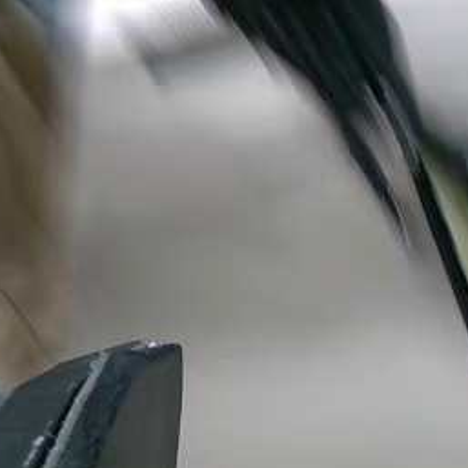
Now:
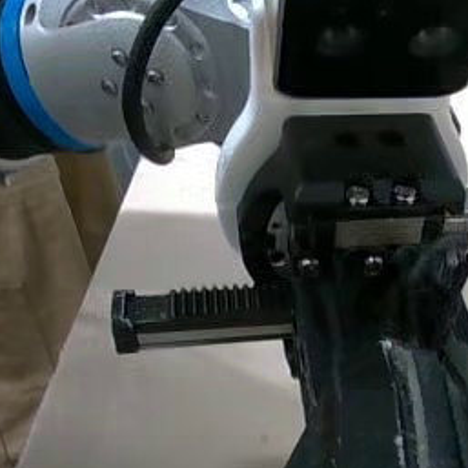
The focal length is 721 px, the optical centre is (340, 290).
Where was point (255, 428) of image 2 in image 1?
[231, 147]
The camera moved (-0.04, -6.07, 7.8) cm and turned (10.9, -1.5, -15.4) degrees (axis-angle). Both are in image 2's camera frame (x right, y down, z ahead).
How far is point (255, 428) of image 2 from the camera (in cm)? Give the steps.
In image 1: (231, 147)
Lens distortion: small
Without the rotation = (231, 147) rotated by (-10.9, 1.5, 15.4) degrees = (275, 264)
Parallax in y = 264 - 428 = -164 px
Pixels from centre = 264 - 290 = -26 px
Depth = (focal length × move down - pixels from centre × move ahead) / parallax = (721 × (-6.07) - (-26) × 7.8) / (-164) = (-4376.47 - (-202.8)) / (-164) = -4173.67 / (-164) = 25.4 cm
